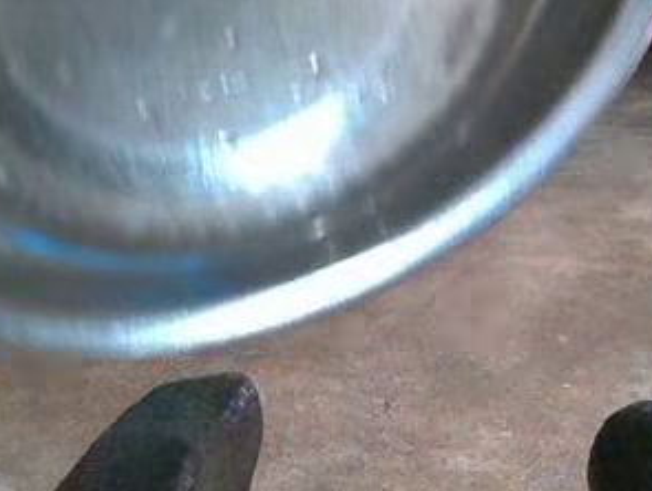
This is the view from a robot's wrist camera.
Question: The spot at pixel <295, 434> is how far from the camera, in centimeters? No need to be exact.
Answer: About 18 centimeters.

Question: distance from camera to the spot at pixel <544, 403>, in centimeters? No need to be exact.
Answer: About 19 centimeters.

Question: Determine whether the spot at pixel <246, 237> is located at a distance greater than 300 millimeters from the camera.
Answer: No.

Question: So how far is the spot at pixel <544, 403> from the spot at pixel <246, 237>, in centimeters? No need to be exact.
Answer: About 7 centimeters.

